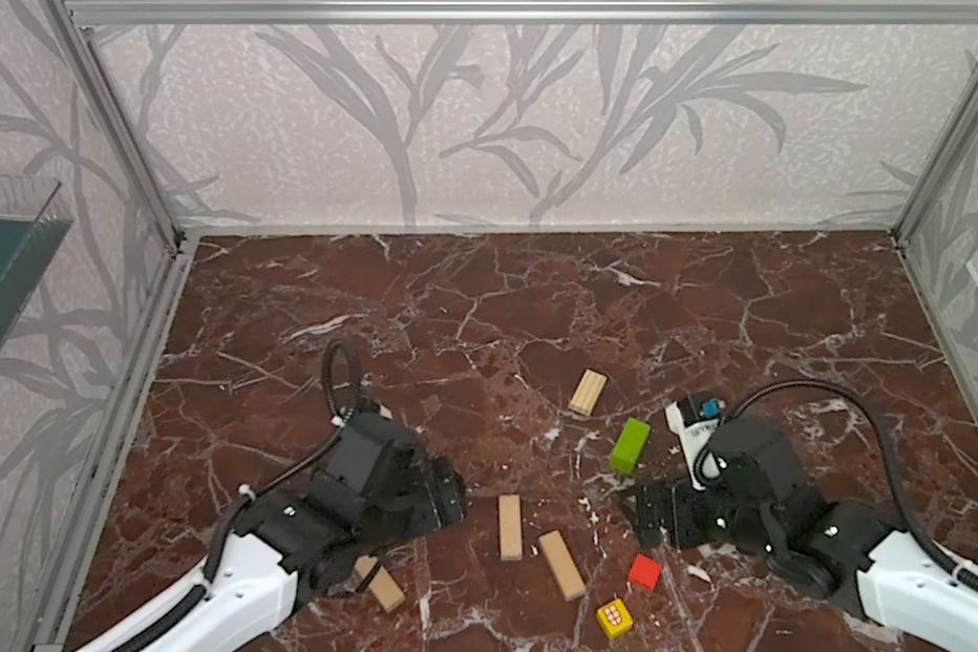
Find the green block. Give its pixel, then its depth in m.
(630, 442), 0.978 m
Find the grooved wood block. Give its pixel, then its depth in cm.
(592, 382), 104.6 cm
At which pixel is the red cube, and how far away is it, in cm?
(645, 571), 88.7 cm
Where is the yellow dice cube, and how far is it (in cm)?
(615, 617), 84.0 cm
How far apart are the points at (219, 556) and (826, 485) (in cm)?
71.5
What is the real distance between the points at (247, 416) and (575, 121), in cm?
62.0
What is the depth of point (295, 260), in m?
1.21
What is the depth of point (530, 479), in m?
0.97
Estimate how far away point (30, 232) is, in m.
0.73
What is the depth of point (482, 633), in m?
0.85
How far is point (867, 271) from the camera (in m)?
1.19
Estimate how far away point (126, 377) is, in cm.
112.5
